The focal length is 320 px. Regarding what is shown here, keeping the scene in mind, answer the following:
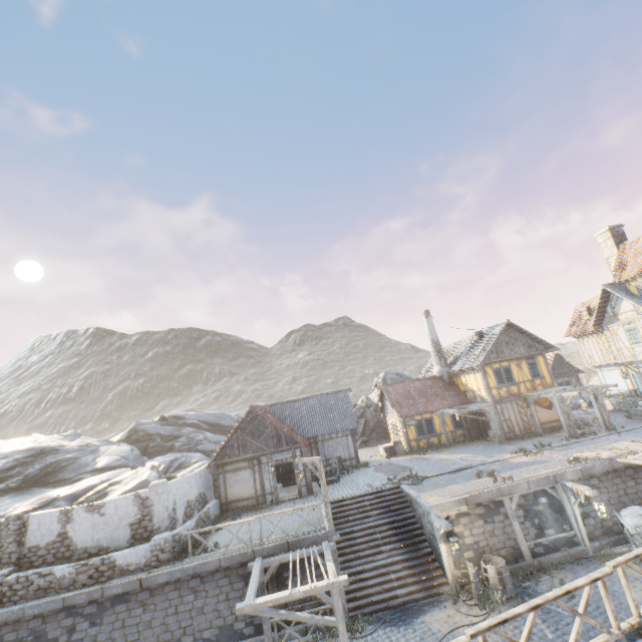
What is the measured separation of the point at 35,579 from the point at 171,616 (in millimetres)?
5755

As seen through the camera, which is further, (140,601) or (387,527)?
(387,527)

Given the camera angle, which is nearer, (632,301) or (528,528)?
(528,528)

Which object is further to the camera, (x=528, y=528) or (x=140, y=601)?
(x=528, y=528)

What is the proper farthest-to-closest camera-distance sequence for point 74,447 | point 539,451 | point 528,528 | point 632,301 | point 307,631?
point 74,447 > point 632,301 > point 539,451 > point 528,528 > point 307,631

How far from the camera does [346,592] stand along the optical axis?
13938 millimetres

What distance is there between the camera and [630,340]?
79.2 ft

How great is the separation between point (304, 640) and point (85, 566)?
9367 millimetres

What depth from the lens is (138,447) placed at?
33125mm

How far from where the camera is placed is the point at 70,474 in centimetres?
2355

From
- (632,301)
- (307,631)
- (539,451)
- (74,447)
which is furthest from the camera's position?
(74,447)

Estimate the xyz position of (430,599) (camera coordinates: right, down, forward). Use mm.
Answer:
(4590, 11633, 13414)

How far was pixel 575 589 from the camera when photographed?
20.0 ft

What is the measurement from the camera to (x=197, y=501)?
1780 cm

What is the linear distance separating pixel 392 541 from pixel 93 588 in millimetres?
12924

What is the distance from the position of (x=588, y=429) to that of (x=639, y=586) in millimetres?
13296

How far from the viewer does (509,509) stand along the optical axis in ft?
48.6

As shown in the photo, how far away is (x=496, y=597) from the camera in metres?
12.5

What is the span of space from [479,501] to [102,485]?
22.1 metres

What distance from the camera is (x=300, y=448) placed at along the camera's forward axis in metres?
20.5

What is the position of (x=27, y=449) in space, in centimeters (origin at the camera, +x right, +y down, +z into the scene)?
(-2221, 976, 2430)

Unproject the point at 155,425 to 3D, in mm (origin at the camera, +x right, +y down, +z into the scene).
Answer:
(-18297, 11624, 35594)

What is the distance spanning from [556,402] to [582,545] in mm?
10029
